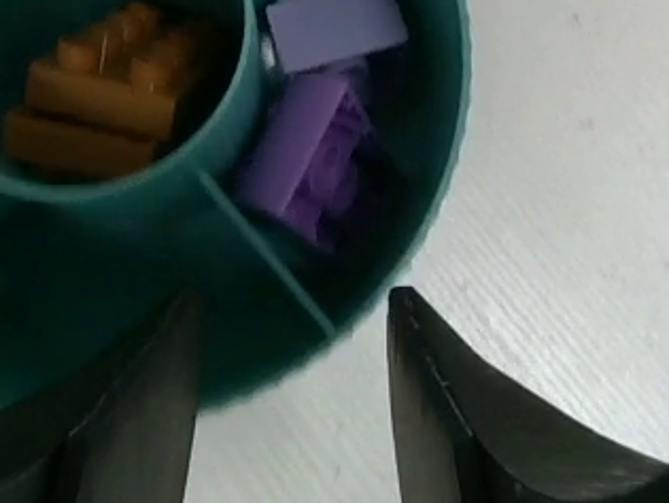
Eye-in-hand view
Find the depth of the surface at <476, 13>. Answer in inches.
About 10.3 inches.
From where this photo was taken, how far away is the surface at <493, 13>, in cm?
I'd estimate 26.1 centimetres.
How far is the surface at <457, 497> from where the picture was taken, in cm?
Somewhere near 7.1 centimetres.
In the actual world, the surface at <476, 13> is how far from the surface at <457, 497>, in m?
About 0.215 metres apart.
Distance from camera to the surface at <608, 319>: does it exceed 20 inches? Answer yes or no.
No
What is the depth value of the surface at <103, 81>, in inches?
Somewhere near 6.6 inches.
